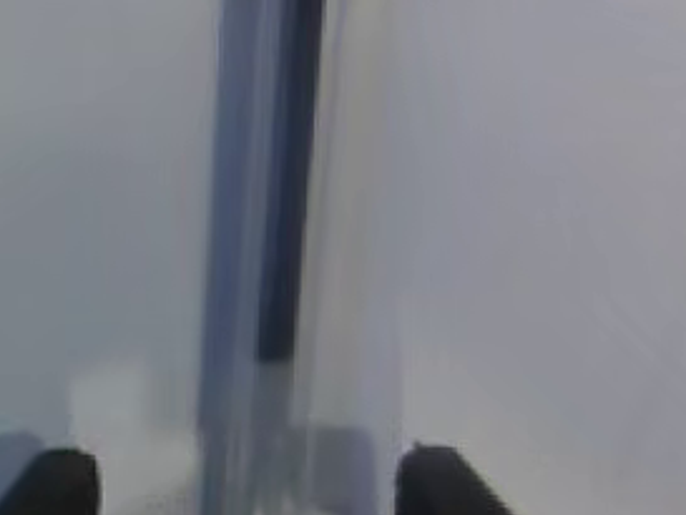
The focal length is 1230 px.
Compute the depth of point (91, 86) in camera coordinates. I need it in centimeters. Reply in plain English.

The range from the camera to point (91, 86) is 11.9 cm.

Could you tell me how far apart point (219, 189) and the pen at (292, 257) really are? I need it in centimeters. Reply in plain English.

Between point (219, 189) and the pen at (292, 257), the distance is 1.0 cm.

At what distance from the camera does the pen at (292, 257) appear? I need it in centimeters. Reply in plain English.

The pen at (292, 257) appears at a camera distance of 12.4 cm.

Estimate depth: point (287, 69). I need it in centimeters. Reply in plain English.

The camera's distance to point (287, 69) comes out to 12.0 cm.

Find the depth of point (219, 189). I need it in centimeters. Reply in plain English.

Along the camera's viewing axis, point (219, 189) is 12.2 cm out.

